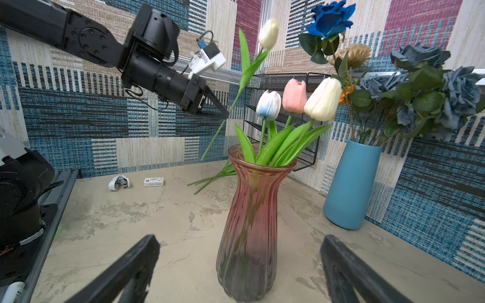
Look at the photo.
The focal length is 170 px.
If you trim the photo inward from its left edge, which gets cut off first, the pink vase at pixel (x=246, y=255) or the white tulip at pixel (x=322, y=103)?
the pink vase
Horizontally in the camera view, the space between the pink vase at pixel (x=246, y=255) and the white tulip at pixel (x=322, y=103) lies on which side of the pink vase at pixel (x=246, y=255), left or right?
right
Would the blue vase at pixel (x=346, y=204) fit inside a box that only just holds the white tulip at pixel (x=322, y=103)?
no
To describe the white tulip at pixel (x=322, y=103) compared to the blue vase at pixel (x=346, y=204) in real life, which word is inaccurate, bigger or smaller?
bigger
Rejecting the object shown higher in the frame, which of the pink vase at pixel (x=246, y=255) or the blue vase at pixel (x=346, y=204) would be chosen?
the pink vase
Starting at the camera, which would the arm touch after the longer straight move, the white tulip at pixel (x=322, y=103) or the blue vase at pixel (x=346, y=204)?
the blue vase
